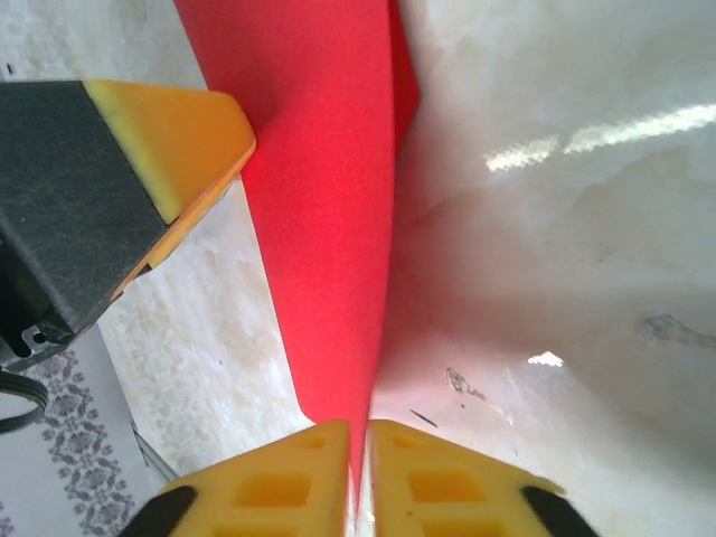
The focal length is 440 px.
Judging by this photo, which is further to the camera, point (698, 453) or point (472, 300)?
point (472, 300)

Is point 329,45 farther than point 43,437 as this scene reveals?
No

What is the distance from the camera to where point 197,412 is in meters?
0.33

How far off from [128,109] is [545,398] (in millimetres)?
112

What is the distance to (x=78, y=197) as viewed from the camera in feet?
0.29

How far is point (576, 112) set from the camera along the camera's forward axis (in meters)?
0.08

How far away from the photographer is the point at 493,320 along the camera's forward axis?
0.10 m

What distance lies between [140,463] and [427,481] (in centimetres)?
71.0

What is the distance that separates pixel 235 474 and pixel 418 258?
0.07 m

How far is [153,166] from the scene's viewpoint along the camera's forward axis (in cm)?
9.6

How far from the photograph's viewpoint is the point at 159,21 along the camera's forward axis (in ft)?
0.59

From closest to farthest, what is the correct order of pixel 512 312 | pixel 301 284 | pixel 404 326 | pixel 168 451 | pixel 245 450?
pixel 512 312, pixel 404 326, pixel 301 284, pixel 245 450, pixel 168 451

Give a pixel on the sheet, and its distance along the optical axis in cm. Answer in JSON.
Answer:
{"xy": [324, 168], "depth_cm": 12.4}

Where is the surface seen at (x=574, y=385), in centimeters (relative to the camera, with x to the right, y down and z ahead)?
(4.5, 2.4, 9.2)

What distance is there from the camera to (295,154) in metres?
0.13

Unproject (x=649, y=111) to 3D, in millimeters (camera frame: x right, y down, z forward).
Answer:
(46, -25, 68)

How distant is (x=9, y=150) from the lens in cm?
8.3

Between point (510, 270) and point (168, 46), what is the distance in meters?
0.17
